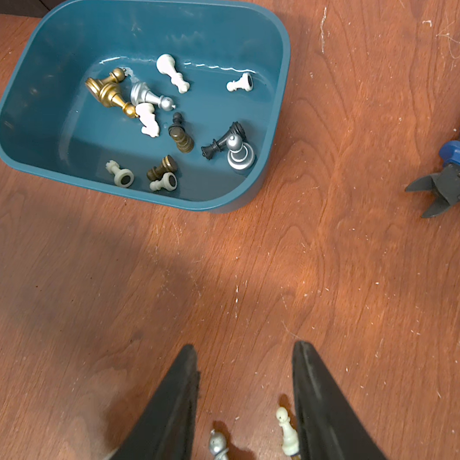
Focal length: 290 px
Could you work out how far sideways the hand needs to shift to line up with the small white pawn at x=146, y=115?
To be in line with the small white pawn at x=146, y=115, the fingertips should slide 10.4 cm left.

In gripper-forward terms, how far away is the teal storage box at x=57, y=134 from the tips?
Along the gripper's pointing direction, the teal storage box lies ahead of the fingertips by 23.5 cm.

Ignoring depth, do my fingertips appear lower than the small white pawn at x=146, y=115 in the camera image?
Yes.

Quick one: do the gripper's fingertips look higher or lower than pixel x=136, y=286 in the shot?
The gripper's fingertips are lower in the shot.

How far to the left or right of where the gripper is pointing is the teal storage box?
The side-to-side move that centers the gripper on the teal storage box is 20.4 cm left.

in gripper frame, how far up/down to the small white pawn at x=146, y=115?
The TCP, moving up or down in gripper coordinates to center on the small white pawn at x=146, y=115, needs to go 2.7 cm up.

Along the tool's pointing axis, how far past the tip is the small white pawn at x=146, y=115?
The approach-axis offset between the TCP and the small white pawn at x=146, y=115 is 22.6 cm.

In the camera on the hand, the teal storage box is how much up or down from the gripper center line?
Measured in the wrist cam image, the teal storage box's vertical distance from the end effector's aim line is 0.7 cm up.

